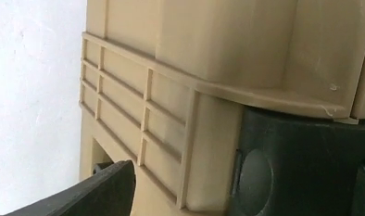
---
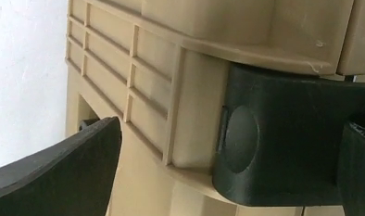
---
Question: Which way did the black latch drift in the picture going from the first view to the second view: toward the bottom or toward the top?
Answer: toward the top

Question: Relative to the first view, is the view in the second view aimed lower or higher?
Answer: lower

